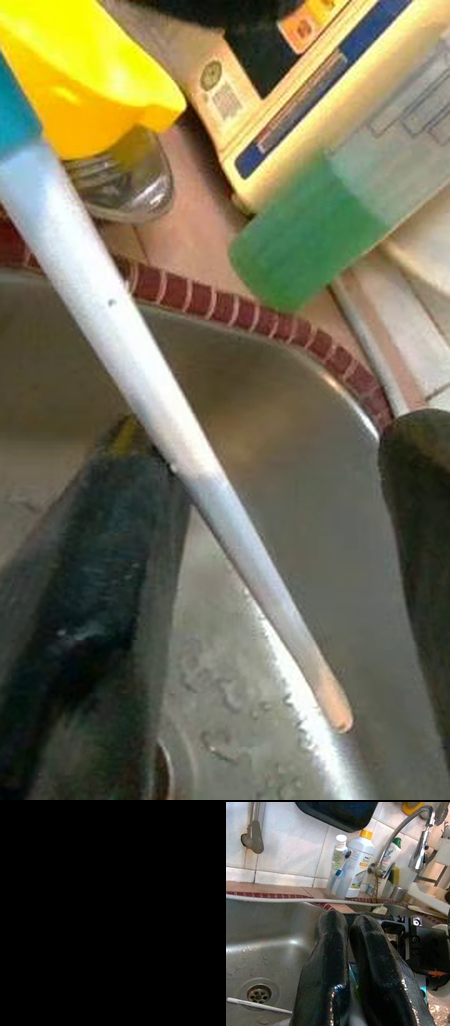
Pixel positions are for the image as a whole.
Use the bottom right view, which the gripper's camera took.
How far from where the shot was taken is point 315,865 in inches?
24.16

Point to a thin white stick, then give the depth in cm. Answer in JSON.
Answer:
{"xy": [260, 1005], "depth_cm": 38.2}

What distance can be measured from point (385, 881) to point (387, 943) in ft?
2.380

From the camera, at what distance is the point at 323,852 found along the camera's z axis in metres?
0.607

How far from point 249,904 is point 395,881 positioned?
22.53 inches

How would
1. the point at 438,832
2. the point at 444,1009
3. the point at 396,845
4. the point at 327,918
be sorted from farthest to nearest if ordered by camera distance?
the point at 438,832
the point at 396,845
the point at 444,1009
the point at 327,918

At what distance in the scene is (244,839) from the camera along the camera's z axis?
43.8 cm

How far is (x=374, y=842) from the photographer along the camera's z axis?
2.319 ft

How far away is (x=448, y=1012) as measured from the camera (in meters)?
0.276

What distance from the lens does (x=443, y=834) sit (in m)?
0.858

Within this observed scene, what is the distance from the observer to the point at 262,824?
457 mm

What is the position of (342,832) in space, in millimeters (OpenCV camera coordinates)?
(14, -269, 613)

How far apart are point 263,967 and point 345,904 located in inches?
11.97

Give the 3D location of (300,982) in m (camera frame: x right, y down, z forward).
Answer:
(-0.013, 0.023, 0.062)

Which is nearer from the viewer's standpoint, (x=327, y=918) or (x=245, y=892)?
(x=327, y=918)

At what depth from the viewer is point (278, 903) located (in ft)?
1.596

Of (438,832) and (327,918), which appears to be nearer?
(327,918)

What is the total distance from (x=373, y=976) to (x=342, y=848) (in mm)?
494
